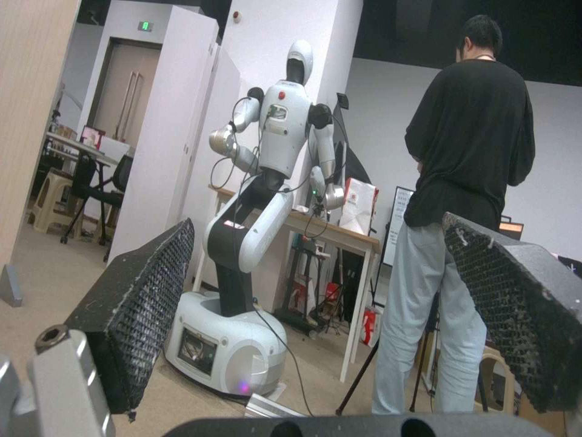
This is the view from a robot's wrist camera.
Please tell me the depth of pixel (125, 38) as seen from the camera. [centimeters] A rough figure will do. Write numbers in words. Four hundred eighty-six centimetres.
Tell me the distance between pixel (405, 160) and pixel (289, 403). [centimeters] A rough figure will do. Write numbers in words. Three hundred fifty-seven centimetres.
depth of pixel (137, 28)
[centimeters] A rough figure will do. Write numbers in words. Four hundred eighty-three centimetres.
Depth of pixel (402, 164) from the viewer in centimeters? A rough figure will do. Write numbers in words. Four hundred twenty-five centimetres.
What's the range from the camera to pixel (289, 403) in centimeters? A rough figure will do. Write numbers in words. One hundred thirty-five centimetres.
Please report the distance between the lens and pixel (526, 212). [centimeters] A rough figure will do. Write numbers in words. Three hundred sixty-six centimetres.
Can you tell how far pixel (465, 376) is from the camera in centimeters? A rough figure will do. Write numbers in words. One hundred nineteen centimetres.
